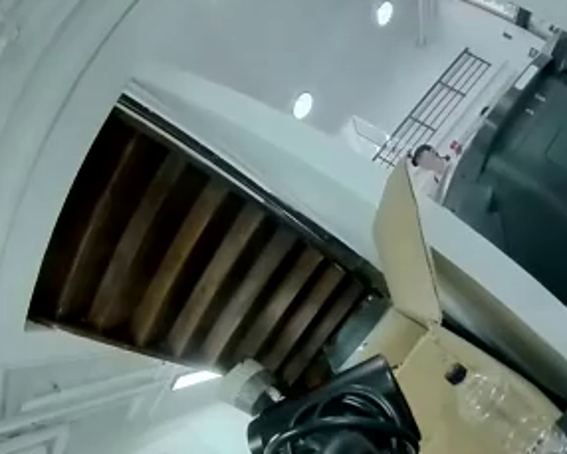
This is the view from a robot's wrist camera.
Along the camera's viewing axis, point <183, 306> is 201 cm out.
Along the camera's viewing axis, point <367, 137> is 599 cm out.
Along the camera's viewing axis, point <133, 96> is 170 cm out.
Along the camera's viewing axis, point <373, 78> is 586 cm out.
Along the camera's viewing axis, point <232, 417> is 344 cm out.
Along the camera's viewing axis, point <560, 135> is 65 cm out.
